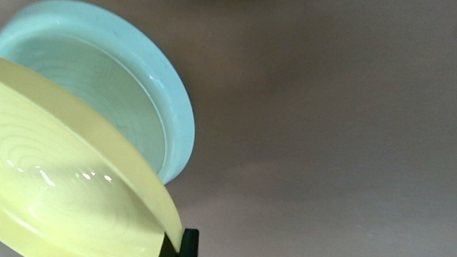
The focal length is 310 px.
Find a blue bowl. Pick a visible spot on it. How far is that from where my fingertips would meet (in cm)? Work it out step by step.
Where the fingertips would meet: at (183, 247), depth: about 16.4 cm
Blue bowl: at (107, 95), depth: about 21.1 cm
Ahead = object depth - fingertip depth = 21.1 - 16.4 = 4.7 cm
Right of the fingertips: about -5.5 cm
Down from the fingertips: about -8.7 cm
Distance = sqrt(ahead^2 + right^2 + down^2) = sqrt(4.7^2 + (-5.5)^2 + (-8.7)^2) = 11.3 cm
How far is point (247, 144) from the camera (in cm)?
23.9
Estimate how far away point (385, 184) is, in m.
0.225
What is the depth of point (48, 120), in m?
0.111
